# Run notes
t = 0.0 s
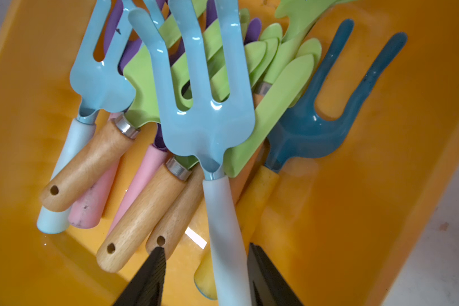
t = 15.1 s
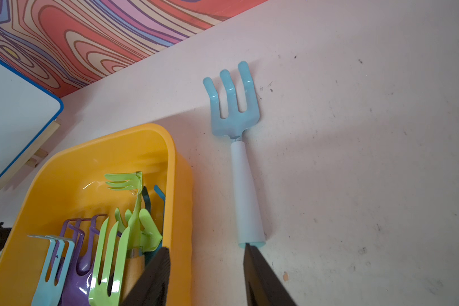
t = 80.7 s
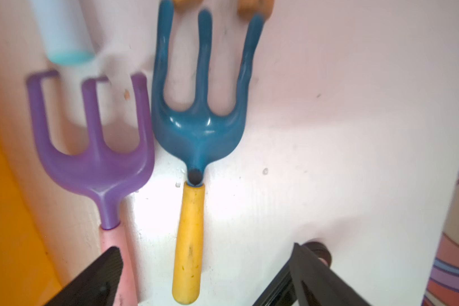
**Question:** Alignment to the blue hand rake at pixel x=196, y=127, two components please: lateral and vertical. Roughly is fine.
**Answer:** 11mm left; 43mm up

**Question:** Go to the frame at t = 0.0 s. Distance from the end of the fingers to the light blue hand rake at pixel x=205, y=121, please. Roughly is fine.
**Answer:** Approx. 79mm

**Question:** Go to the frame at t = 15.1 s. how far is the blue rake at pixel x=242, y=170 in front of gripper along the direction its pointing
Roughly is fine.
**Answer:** Approx. 110mm

